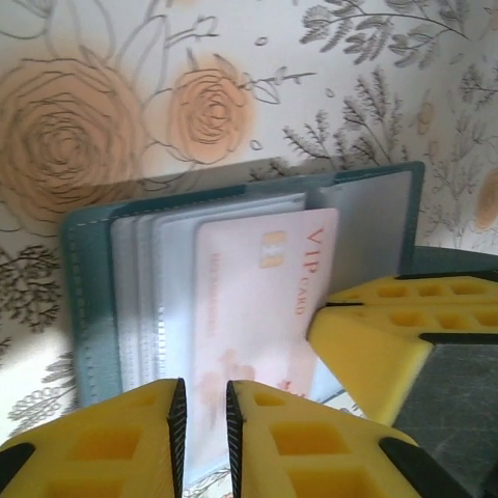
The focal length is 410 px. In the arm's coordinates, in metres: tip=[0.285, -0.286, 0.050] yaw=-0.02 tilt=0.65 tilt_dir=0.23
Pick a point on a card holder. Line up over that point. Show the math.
Card holder: pixel (87, 311)
Where the gripper would land: (153, 351)
Offset right in the picture ≈ -0.015 m
Offset up in the picture ≈ 0.015 m
Picture right, in the arm's axes = (cos(yaw), sin(yaw)) = (cos(-0.02), sin(-0.02)) = (1.000, -0.020)
Picture up, in the arm's axes = (-sin(yaw), cos(yaw)) = (0.020, 1.000)
Move = offset right × picture right + offset up × picture up = -0.015 × (1.000, -0.020) + 0.015 × (0.020, 1.000) = (-0.015, 0.015) m
New position = tip + move = (0.285, -0.286) + (-0.015, 0.015) = (0.270, -0.271) m
Length of the move = √((-0.015)² + 0.015²) = 0.021 m
Lined up already (within 0.02 m)? 0.021 ≥ 0.02, so no
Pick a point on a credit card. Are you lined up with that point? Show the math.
Credit card: pixel (253, 301)
Where the gripper would land: (153, 351)
Offset right in the picture ≈ 0.035 m
Offset up in the picture ≈ 0.007 m
Picture right, in the arm's axes = (cos(yaw), sin(yaw)) = (cos(-0.02), sin(-0.02)) = (1.000, -0.020)
Picture up, in the arm's axes = (-sin(yaw), cos(yaw)) = (0.020, 1.000)
Move = offset right × picture right + offset up × picture up = 0.035 × (1.000, -0.020) + 0.007 × (0.020, 1.000) = (0.035, 0.006) m
New position = tip + move = (0.285, -0.286) + (0.035, 0.006) = (0.320, -0.280) m
Length of the move = √(0.035² + 0.006²) = 0.036 m
Lined up (within 0.02 m)? 0.036 ≥ 0.02, so no
